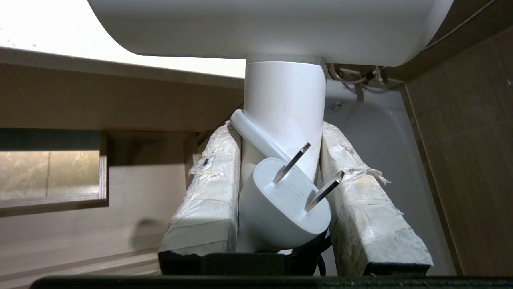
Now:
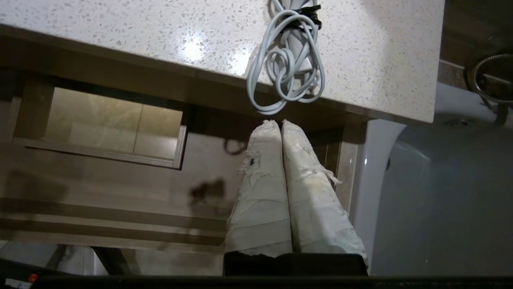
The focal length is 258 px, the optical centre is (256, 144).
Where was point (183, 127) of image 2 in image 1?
[103, 158]
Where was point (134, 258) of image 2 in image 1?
out of view
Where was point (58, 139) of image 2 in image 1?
out of view
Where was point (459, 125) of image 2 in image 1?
[337, 108]
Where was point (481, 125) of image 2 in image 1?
[351, 104]
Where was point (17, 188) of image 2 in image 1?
out of view
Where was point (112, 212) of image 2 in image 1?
[33, 271]
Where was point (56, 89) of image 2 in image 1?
out of view
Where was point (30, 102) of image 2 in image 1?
out of view
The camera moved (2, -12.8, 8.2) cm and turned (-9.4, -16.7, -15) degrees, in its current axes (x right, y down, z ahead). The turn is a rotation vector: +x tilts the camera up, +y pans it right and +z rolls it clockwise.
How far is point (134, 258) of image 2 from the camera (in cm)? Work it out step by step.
Match in image 1: out of view, so can't triangulate
Estimated depth ≈ 104.0 cm
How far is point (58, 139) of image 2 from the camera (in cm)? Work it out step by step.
Match in image 1: out of view, so can't triangulate
Estimated depth ≈ 77.4 cm
